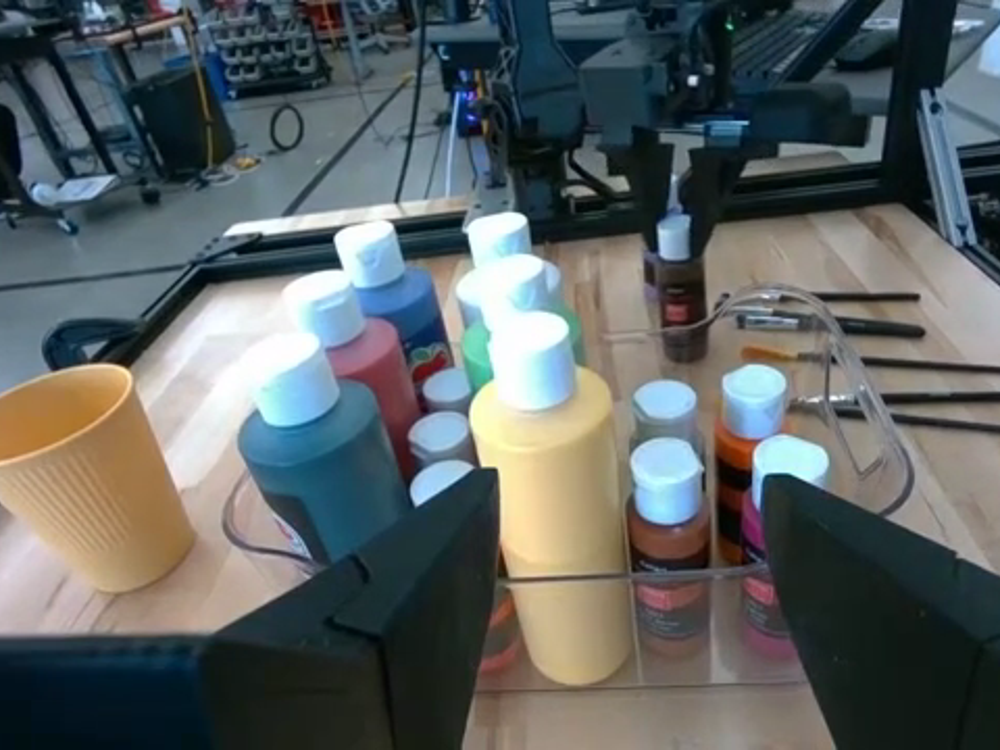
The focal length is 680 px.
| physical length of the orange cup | 4.8 inches |
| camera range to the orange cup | 12.2 inches |
